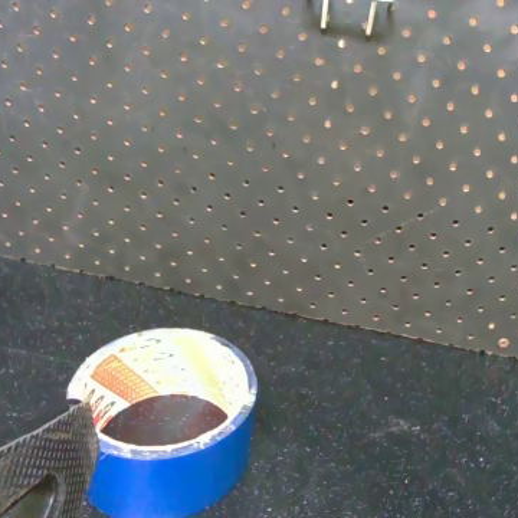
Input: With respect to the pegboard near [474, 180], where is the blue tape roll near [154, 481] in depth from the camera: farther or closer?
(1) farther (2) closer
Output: (2) closer
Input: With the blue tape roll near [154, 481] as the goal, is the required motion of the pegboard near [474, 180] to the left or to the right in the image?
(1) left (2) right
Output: (1) left
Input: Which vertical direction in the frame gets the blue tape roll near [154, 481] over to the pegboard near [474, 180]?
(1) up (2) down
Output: (1) up
